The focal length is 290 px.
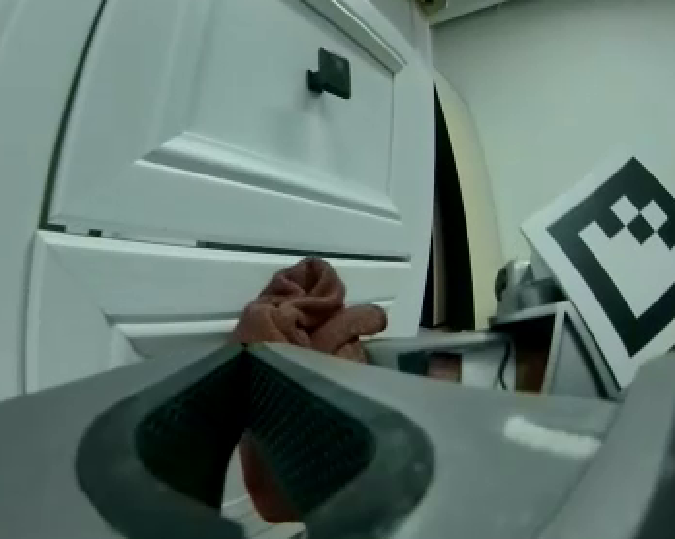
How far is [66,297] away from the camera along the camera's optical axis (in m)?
0.08

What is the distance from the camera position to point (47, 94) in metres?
0.06

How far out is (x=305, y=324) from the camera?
13.8 cm

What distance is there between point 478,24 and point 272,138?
3307mm

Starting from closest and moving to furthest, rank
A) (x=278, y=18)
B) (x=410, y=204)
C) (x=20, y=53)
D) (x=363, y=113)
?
(x=20, y=53) < (x=278, y=18) < (x=363, y=113) < (x=410, y=204)

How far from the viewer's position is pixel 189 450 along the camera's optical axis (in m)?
0.08

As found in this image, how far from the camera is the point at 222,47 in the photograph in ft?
0.38

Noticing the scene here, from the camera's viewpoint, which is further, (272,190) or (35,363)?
(272,190)

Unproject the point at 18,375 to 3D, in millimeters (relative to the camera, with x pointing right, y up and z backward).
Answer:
(-114, -51, -70)

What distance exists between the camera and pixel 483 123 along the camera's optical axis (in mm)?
2356

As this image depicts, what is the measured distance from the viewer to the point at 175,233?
0.11 meters

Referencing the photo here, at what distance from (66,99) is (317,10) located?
189 millimetres

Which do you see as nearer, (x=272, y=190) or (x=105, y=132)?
(x=105, y=132)

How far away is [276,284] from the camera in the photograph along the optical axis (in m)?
0.15

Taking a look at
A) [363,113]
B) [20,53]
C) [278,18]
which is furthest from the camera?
[363,113]

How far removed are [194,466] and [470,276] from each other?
1.87 metres

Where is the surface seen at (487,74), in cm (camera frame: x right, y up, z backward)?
(145.7, 159.8, -226.3)

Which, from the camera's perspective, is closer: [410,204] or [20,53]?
[20,53]

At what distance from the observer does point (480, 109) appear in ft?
7.73

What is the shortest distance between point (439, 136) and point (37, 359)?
203.7 centimetres

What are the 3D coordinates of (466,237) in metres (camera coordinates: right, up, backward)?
(0.755, 0.162, -1.755)

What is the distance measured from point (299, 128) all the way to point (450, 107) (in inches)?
84.82

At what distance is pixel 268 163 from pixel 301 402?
122 millimetres
